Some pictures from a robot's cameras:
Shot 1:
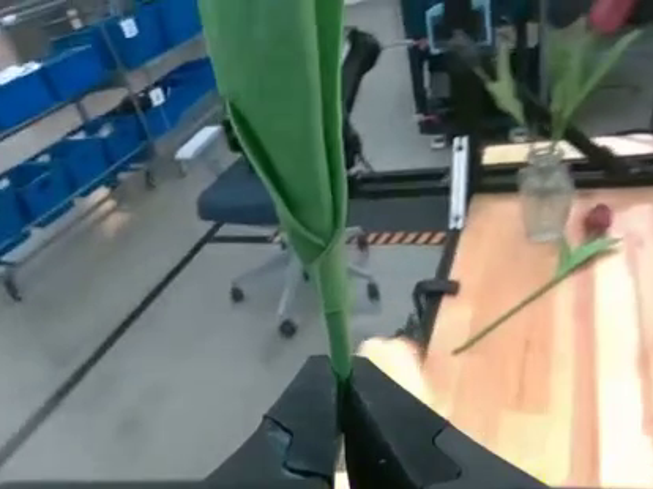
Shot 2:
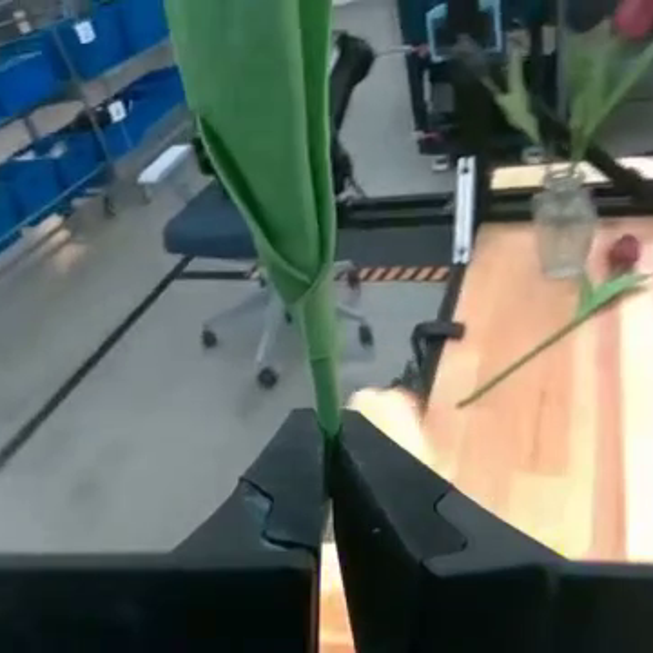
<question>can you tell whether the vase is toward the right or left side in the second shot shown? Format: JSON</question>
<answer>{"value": "right"}</answer>
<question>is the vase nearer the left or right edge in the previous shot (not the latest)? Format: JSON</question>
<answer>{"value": "right"}</answer>
